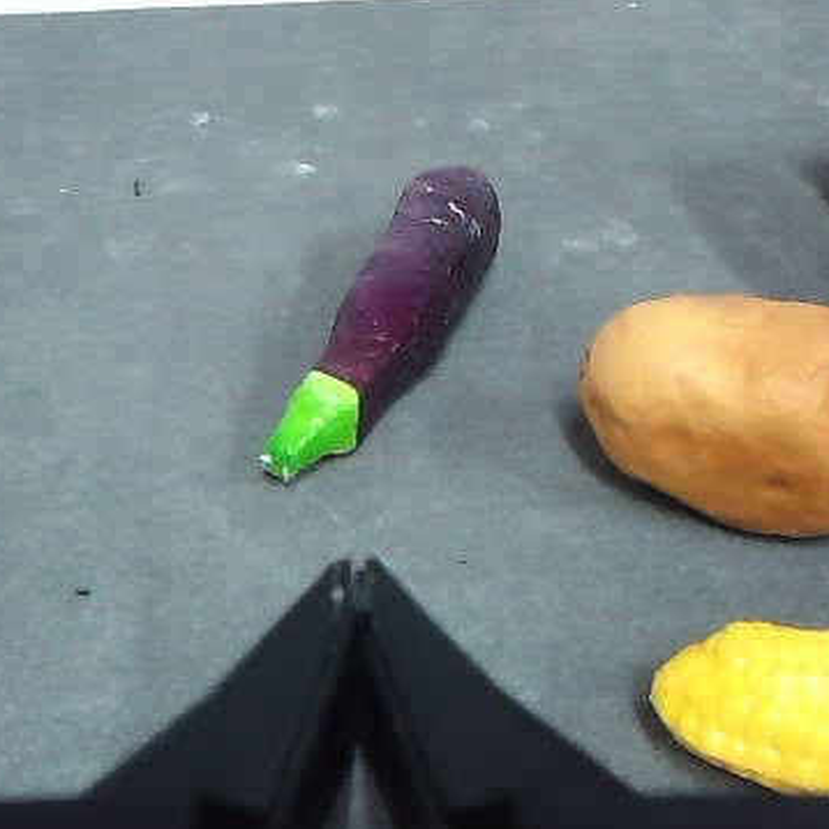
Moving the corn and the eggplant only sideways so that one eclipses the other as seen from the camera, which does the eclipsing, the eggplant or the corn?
the corn

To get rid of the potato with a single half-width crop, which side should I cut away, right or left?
right

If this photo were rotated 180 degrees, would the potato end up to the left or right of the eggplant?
left

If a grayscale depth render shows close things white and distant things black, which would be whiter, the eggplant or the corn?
the corn

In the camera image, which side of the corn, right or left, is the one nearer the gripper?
left

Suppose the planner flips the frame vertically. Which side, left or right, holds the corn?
right

